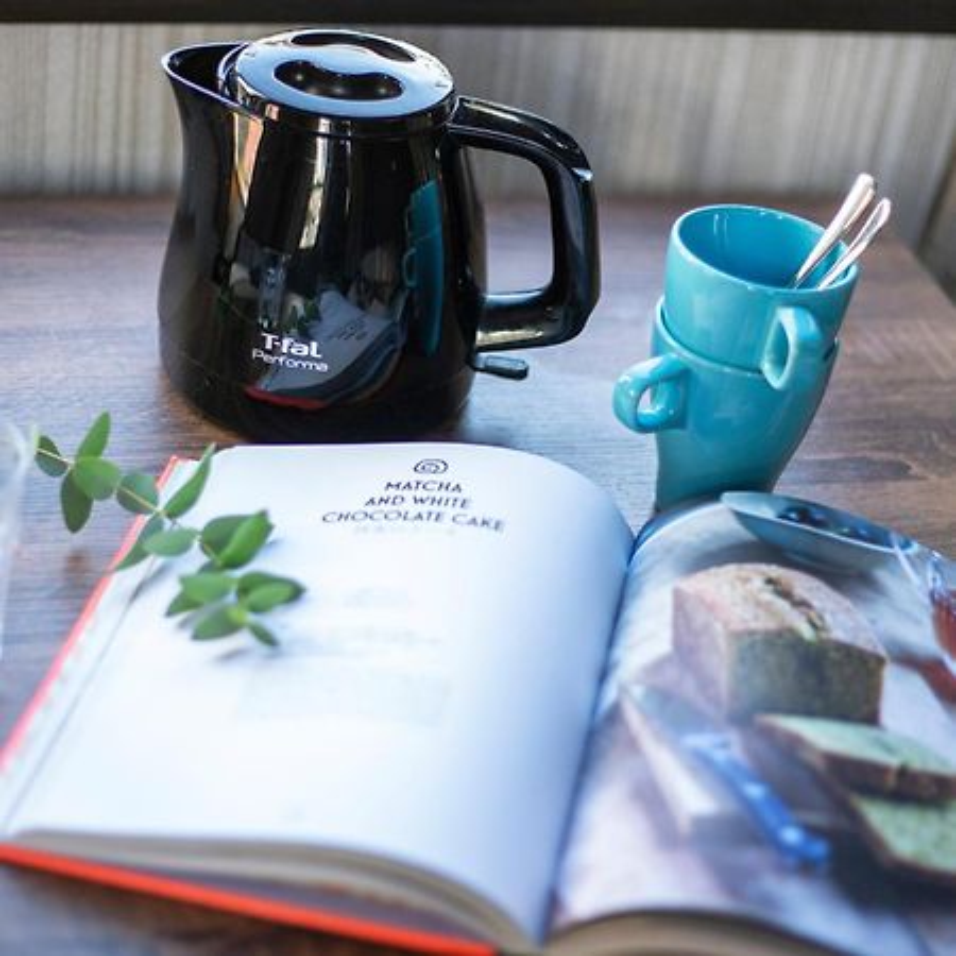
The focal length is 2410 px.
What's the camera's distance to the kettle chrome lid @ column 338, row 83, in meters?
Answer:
1.044 meters
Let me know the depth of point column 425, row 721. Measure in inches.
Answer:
35.6 inches
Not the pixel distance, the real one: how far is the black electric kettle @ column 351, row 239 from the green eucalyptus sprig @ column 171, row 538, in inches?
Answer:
6.2 inches
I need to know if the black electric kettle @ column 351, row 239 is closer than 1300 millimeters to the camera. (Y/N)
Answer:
Y
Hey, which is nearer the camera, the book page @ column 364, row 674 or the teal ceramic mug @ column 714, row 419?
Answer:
the book page
